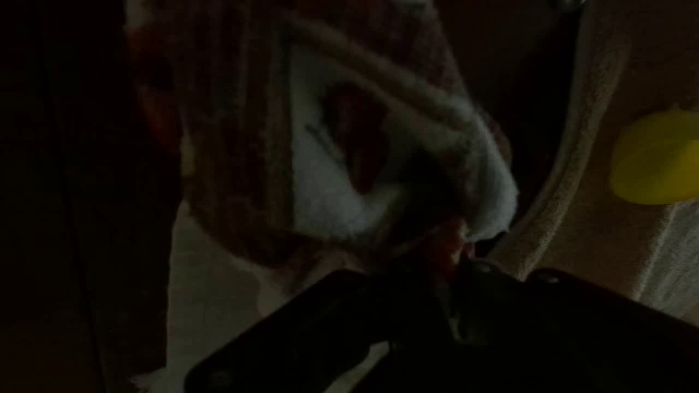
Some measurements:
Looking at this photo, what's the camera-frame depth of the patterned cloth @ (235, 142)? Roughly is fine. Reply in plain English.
I'd estimate 13 centimeters.
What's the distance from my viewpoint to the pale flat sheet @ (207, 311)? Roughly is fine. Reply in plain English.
Depth: 19 centimeters.
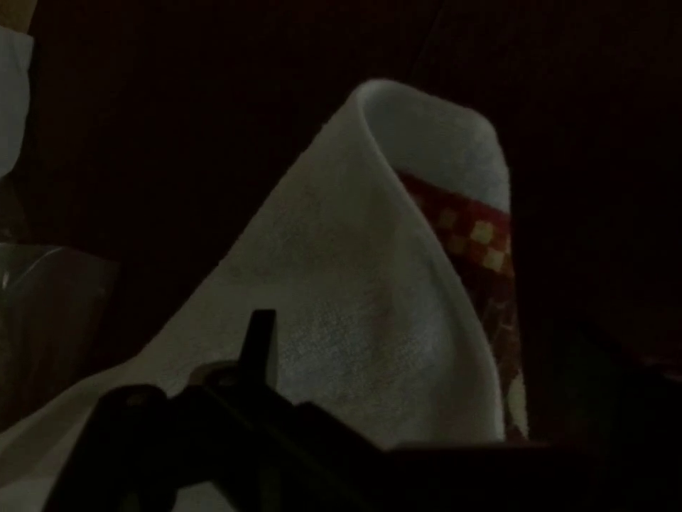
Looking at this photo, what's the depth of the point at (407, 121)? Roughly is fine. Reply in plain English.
I'd estimate 18 centimeters.
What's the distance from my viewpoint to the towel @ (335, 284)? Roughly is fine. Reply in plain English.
Depth: 20 centimeters.
